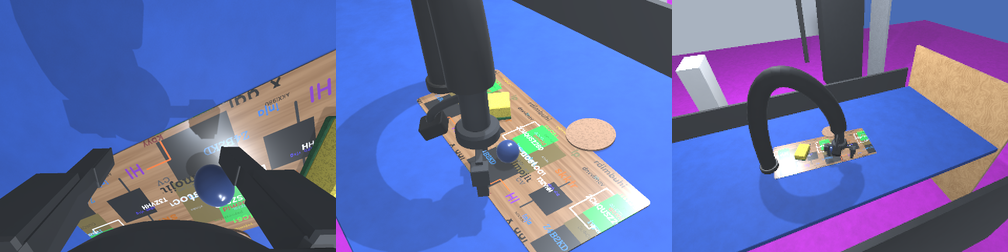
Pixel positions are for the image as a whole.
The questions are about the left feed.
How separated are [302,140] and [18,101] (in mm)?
324

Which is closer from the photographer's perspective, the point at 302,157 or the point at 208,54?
the point at 208,54

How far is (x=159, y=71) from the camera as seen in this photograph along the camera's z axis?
0.383ft

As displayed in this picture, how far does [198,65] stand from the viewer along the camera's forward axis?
0.378 feet

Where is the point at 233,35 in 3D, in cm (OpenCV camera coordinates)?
(5.9, -8.2, 10.7)

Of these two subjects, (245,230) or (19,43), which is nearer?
(19,43)

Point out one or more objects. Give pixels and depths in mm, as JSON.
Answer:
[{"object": "ball", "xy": [214, 186], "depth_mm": 114}]

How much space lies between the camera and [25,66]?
115 millimetres

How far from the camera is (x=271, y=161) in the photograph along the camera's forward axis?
0.489 feet

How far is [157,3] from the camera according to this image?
100mm

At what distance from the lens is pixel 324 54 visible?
4.41 inches

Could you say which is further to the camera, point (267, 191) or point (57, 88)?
point (57, 88)

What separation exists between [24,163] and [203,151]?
230 mm

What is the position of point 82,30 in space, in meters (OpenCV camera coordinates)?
(-0.077, -0.086, 0.106)

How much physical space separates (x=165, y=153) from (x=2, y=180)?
0.226 metres

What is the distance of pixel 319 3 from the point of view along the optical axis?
100 mm

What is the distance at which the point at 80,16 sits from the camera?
0.102m

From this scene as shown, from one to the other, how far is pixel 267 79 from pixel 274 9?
5.7cm
